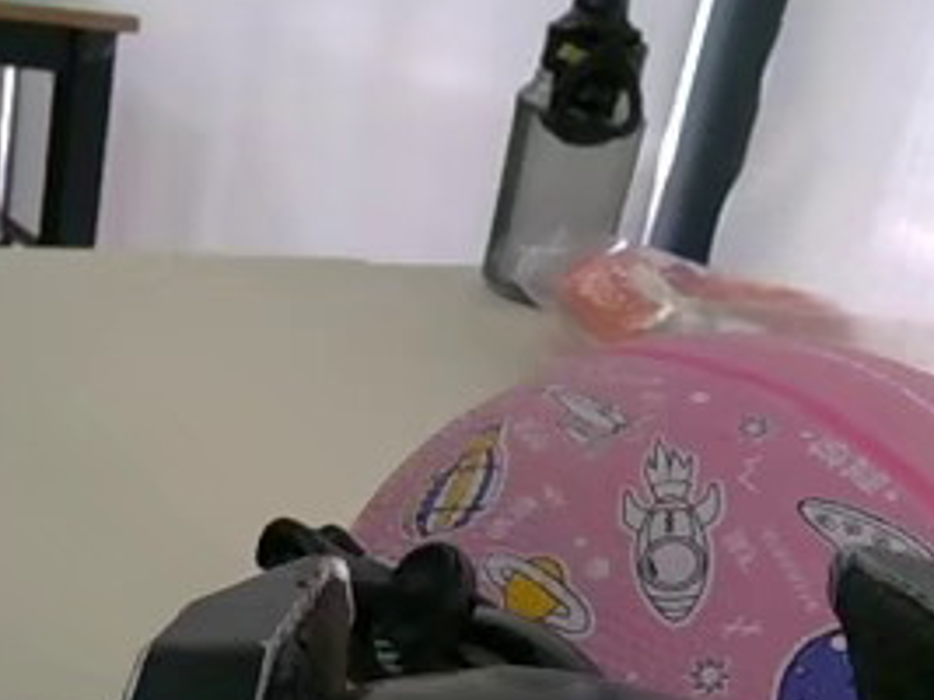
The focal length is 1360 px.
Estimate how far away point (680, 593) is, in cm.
19.4
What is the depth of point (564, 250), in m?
0.916
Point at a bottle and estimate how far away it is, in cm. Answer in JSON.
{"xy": [578, 113], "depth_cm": 88.9}
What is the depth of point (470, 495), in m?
0.224
